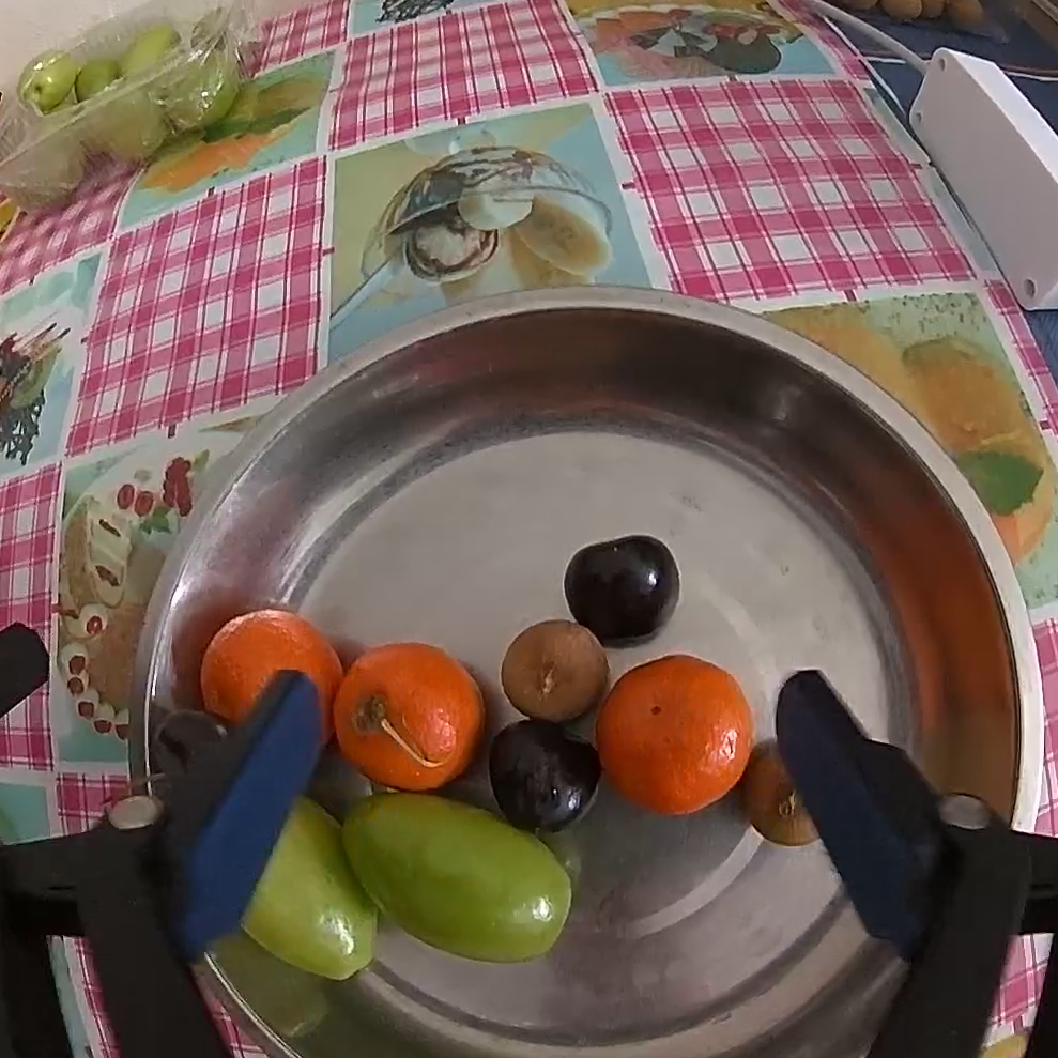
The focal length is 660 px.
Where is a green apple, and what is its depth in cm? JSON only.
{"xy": [97, 73], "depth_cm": 28.9}
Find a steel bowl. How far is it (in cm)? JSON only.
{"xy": [425, 488], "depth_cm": 19.2}
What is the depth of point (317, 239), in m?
0.239
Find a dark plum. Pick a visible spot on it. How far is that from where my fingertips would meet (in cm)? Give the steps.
Where the fingertips would meet: at (549, 682), depth ≈ 12.9 cm
Dark plum: at (621, 585), depth ≈ 15.3 cm
Ahead = object depth - fingertip depth = 15.3 - 12.9 = 2.4 cm
Right of the fingertips ≈ 1.7 cm
Down from the fingertips ≈ -1.7 cm
Distance = sqrt(ahead^2 + right^2 + down^2) = sqrt(2.4^2 + 1.7^2 + (-1.7)^2) = 3.4 cm
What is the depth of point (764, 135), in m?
0.232
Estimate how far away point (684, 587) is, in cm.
17.6
